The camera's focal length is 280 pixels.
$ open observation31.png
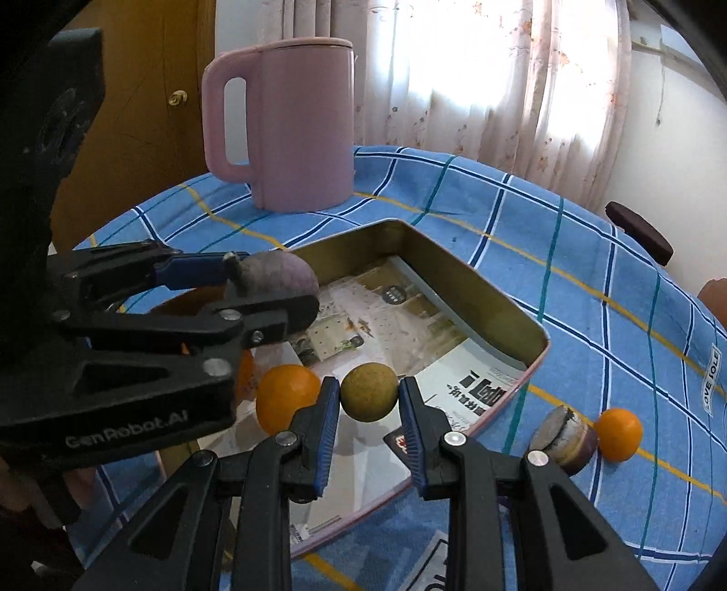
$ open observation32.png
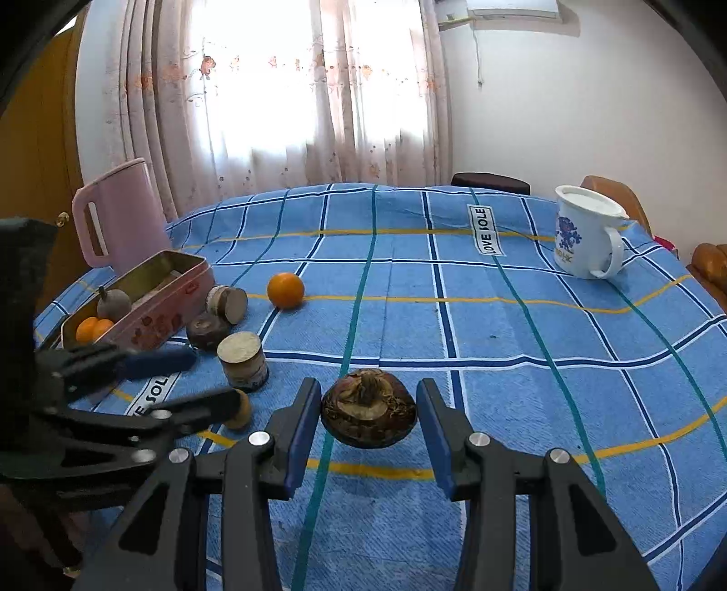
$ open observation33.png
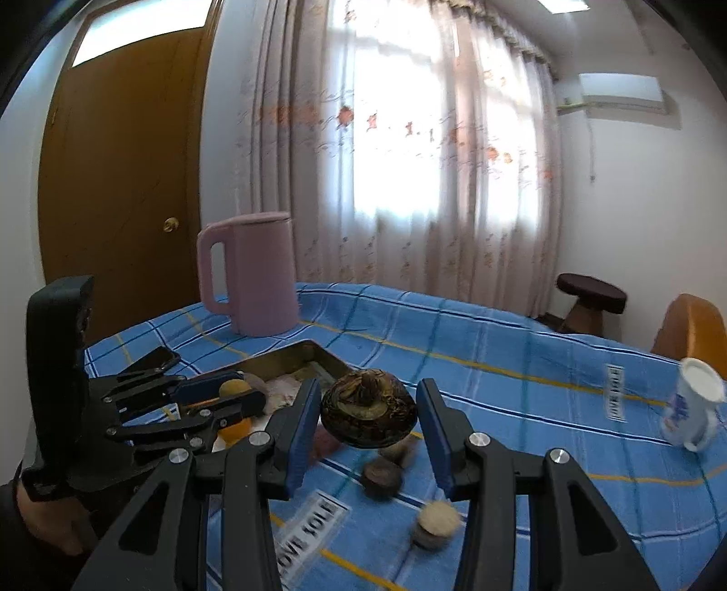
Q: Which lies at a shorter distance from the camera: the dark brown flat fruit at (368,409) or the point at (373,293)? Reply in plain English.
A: The dark brown flat fruit at (368,409), by the look of it.
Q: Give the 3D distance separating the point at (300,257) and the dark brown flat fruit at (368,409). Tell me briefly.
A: Around 109 cm, point to point.
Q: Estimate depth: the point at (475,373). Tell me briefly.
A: About 37 cm.
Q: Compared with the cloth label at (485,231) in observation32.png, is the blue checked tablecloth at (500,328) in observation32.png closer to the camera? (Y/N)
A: Y
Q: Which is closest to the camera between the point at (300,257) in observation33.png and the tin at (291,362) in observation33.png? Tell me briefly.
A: Closer: the tin at (291,362) in observation33.png
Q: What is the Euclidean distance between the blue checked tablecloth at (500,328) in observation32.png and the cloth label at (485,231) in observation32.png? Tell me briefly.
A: Looks like 20 cm.
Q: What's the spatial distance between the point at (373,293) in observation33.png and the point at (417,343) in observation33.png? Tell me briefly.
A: Straight line: 14 cm.
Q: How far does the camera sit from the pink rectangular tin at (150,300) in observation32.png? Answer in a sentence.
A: The camera is 21 cm from the pink rectangular tin at (150,300) in observation32.png.
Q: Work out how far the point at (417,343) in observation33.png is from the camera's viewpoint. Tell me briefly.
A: Roughly 44 cm from the viewpoint.
